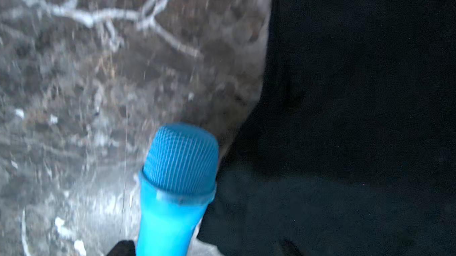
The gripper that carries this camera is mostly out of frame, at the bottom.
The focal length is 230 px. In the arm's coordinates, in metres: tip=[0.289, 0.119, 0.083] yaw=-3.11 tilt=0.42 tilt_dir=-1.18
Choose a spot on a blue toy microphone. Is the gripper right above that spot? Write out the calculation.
Blue toy microphone: pixel (178, 175)
Spot straight below the gripper: (211, 209)
Error right in the image: about -0.017 m
Error up in the image: about 0.021 m
Image right, in the arm's axes = (cos(yaw), sin(yaw)) = (cos(-3.11), sin(-3.11)) = (-1.000, -0.032)
Image up, in the arm's axes = (-sin(yaw), cos(yaw)) = (0.032, -1.000)
Move = error right * image right + error up * image up = -0.017 * (-1.000, -0.032) + 0.021 * (0.032, -1.000) = (0.018, -0.020) m
New position = tip + move = (0.289, 0.119) + (0.018, -0.020) = (0.307, 0.099) m
Distance to move = sqrt(0.018^2 + (-0.020)^2) = 0.027 m
Lined up (within 0.02 m)? 0.027 >= 0.02, so no
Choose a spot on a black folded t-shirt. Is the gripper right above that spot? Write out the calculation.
Black folded t-shirt: pixel (387, 88)
Spot straight below the gripper: (211, 209)
Error right in the image: about 0.104 m
Error up in the image: about 0.067 m
Image right, in the arm's axes = (cos(yaw), sin(yaw)) = (cos(-3.11), sin(-3.11)) = (-1.000, -0.032)
Image up, in the arm's axes = (-sin(yaw), cos(yaw)) = (0.032, -1.000)
Move = error right * image right + error up * image up = 0.104 * (-1.000, -0.032) + 0.067 * (0.032, -1.000) = (-0.102, -0.070) m
New position = tip + move = (0.289, 0.119) + (-0.102, -0.070) = (0.187, 0.049) m
Distance to move = sqrt((-0.102)^2 + (-0.070)^2) = 0.124 m
Lined up (within 0.02 m)? 0.124 >= 0.02, so no
